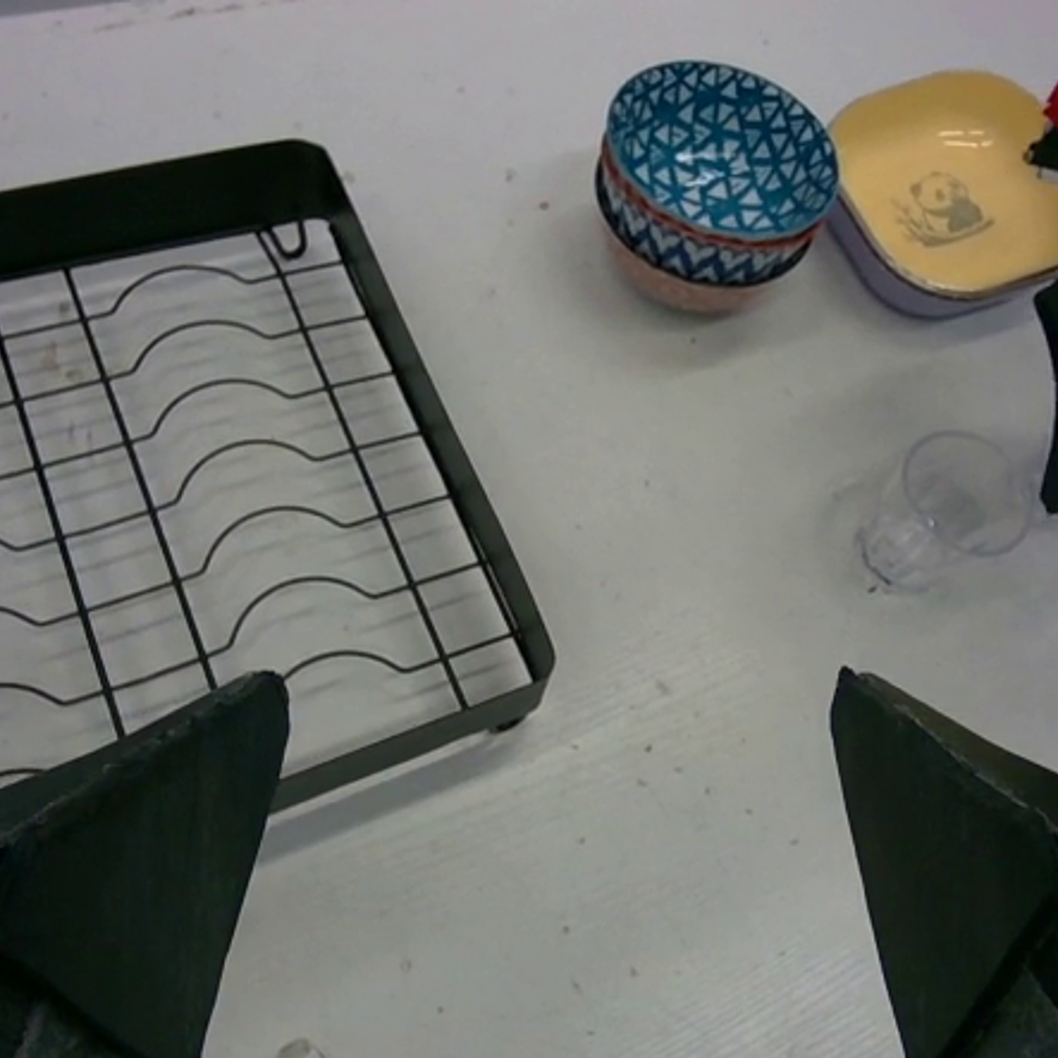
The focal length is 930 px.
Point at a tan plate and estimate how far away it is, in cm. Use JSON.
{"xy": [946, 197], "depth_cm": 56.0}
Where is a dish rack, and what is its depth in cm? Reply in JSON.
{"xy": [144, 459], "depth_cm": 40.2}
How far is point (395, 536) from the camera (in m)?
0.417
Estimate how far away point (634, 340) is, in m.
0.500
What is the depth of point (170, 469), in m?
0.402
